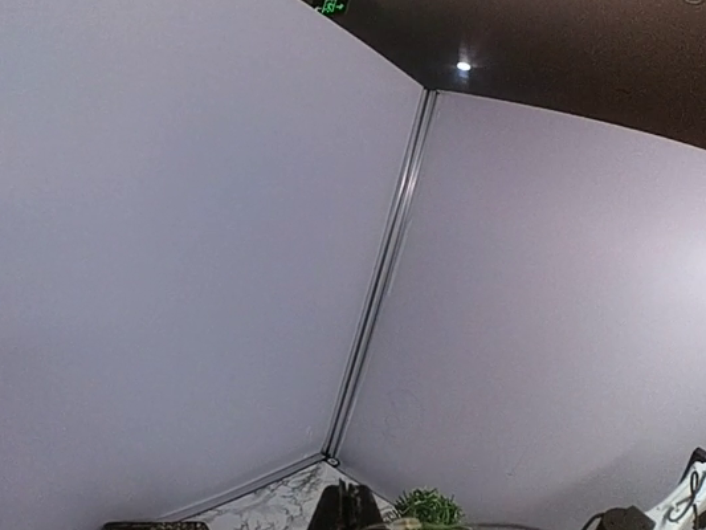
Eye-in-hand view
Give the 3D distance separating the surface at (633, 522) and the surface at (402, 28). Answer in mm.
~3199mm
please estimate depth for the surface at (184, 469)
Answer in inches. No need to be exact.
~29in
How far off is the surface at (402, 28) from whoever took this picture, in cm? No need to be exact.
~288cm
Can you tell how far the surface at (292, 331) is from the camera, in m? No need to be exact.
~0.87m
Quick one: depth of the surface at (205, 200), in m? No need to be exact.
~0.62m
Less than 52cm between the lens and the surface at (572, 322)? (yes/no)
no
